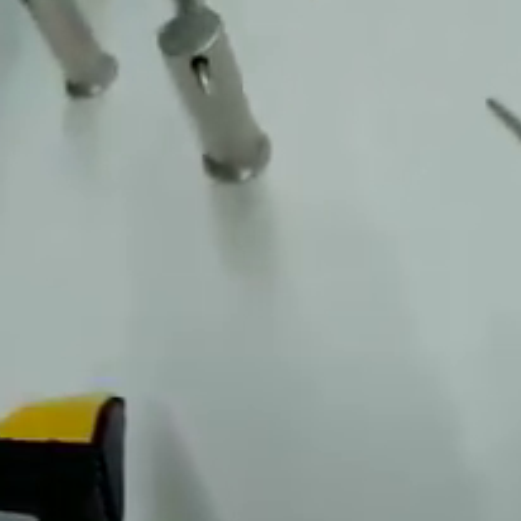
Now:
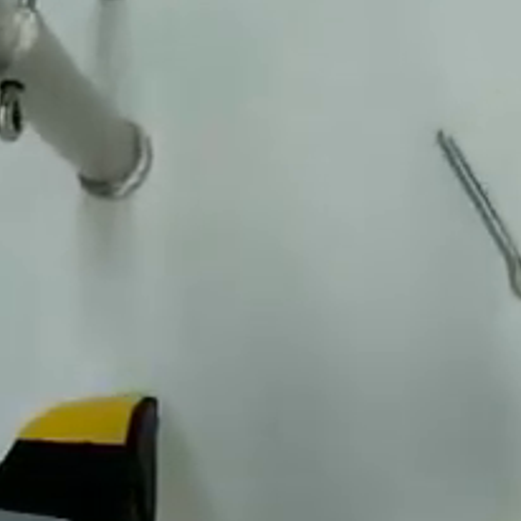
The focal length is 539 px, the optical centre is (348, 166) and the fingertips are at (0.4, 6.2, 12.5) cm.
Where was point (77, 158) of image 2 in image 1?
[206, 143]
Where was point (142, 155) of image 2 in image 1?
[264, 144]
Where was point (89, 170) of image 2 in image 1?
[218, 153]
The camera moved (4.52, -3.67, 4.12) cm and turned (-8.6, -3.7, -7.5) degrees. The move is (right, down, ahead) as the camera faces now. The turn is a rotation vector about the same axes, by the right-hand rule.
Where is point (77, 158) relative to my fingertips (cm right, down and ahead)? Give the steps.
In image 1: (206, 143)
Lens distortion: too large to triangulate
Depth ≈ 13.1 cm
Right of the camera ≈ -7.3 cm
Down from the camera ≈ -0.2 cm
From the fingertips = (right, down, depth) - fingertips = (-7.3, -0.2, 13.1) - (0.4, 6.2, 12.5) = (-7.7, -6.4, 0.6) cm
Between the fingers? no
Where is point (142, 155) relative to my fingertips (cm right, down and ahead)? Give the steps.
In image 1: (264, 144)
Lens distortion: large, but it has little effect on this depth
Corrected for the turn = (264, 144) rotated by (8.6, 3.7, 7.5) degrees = (307, 54)
Shift in x = 307 - 142 = 165 px
Pixels from centre = 307 - 348 = -41 px
Depth = (focal length × move right - pixels from centre × move ahead) / shift = (539 × 4.52 - (-41) × 4.12) / 165 = (2436.28 - (-168.92)) / 165 = 2605.2 / 165 = 15.8 cm
Right of the camera ≈ -6.4 cm
Down from the camera ≈ -0.3 cm
From the fingertips = (right, down, depth) - fingertips = (-6.4, -0.3, 15.8) - (0.4, 6.2, 12.5) = (-6.8, -6.5, 3.3) cm
Between the fingers? no
